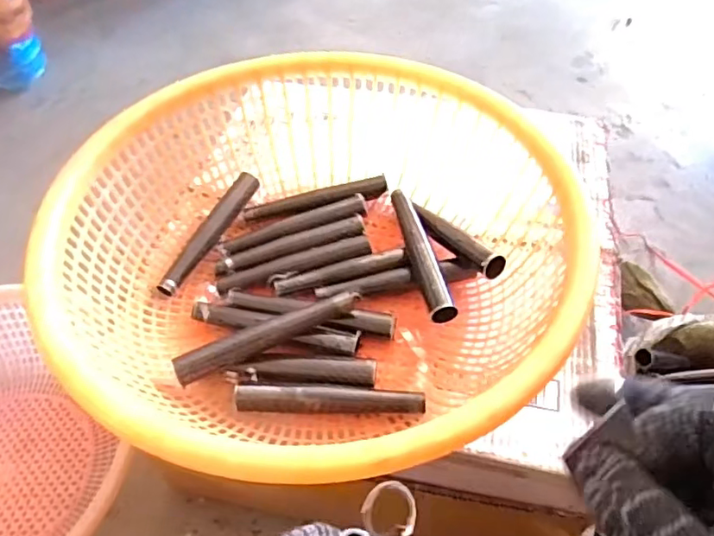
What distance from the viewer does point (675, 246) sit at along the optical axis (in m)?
0.930

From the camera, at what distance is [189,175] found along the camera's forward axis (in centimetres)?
55.5

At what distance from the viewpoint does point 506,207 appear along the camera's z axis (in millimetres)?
514

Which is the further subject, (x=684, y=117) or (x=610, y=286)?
(x=684, y=117)

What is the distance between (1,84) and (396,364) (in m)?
1.135

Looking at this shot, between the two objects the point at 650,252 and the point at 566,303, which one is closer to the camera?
the point at 566,303

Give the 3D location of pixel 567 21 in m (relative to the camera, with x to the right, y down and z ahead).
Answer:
(0.473, -0.554, 1.273)

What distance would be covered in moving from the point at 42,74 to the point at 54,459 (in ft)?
2.899

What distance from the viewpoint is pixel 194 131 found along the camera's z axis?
0.543 metres

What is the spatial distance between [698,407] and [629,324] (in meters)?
0.690

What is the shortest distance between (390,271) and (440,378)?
107mm

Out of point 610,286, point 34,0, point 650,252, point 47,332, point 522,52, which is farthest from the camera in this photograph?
point 34,0

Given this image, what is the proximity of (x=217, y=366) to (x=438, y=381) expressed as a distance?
0.180 metres

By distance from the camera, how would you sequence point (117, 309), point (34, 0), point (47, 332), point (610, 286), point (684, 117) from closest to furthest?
1. point (47, 332)
2. point (117, 309)
3. point (610, 286)
4. point (684, 117)
5. point (34, 0)

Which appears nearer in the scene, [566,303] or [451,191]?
[566,303]

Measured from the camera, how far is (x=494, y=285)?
51.0 centimetres

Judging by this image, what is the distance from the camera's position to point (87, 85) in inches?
49.51

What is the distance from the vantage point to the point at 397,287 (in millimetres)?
517

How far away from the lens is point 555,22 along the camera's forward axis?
4.161ft

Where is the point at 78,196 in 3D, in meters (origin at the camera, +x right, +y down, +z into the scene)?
(-0.222, -0.057, 0.450)

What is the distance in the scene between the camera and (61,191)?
43.7cm

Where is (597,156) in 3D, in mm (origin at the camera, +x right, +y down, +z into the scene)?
(269, -125, 634)

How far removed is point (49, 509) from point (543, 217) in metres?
0.676
